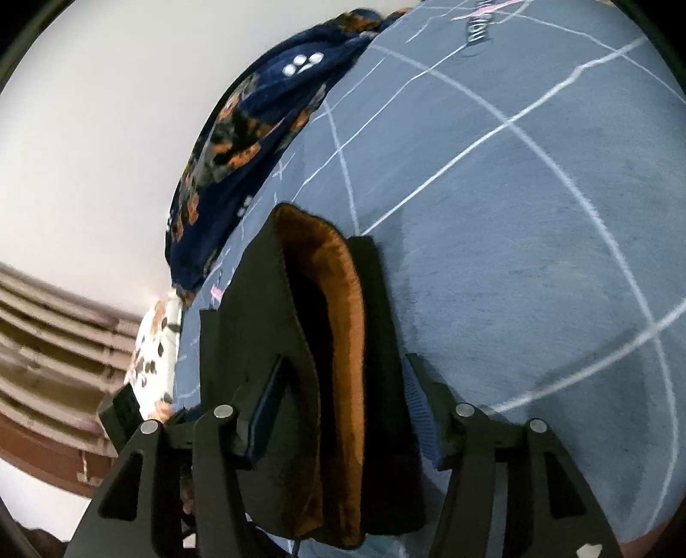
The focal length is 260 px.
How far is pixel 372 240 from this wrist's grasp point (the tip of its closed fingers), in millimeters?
81

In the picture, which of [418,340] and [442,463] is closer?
[442,463]

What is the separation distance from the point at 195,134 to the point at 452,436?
0.70 meters

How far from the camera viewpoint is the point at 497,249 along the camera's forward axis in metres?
0.10

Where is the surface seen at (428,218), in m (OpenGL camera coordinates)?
(0.048, 0.041, -0.138)

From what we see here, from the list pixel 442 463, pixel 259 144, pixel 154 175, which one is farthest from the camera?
pixel 154 175

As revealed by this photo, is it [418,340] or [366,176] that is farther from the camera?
[366,176]

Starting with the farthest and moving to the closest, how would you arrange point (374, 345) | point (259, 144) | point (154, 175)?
point (154, 175) → point (259, 144) → point (374, 345)

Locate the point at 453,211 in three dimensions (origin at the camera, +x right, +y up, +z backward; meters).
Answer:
(0.059, 0.042, -0.125)

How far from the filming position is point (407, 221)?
150 millimetres

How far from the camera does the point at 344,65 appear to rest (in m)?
0.32

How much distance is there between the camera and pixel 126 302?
957mm

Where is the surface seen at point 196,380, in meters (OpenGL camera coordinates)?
(-0.296, -0.179, -0.462)

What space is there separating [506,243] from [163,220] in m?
0.87

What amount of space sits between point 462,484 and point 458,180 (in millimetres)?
139

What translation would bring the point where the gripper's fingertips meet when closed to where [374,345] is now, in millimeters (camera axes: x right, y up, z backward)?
(15, 10, -2)

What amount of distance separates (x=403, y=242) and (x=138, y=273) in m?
1.09

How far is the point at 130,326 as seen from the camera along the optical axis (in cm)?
100.6

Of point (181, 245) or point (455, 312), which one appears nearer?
point (455, 312)

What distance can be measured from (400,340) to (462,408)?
0.193 feet

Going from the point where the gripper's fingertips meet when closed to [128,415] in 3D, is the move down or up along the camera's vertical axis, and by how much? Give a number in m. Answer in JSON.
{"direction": "down", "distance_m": 0.103}

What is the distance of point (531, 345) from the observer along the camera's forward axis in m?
0.08

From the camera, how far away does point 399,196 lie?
0.16 m

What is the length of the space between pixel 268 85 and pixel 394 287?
41.6 centimetres

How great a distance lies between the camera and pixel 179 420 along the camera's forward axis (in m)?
0.27

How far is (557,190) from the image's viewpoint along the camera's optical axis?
0.08 meters

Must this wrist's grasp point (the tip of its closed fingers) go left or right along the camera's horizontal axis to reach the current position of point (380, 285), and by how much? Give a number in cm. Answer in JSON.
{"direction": "right", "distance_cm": 2.1}
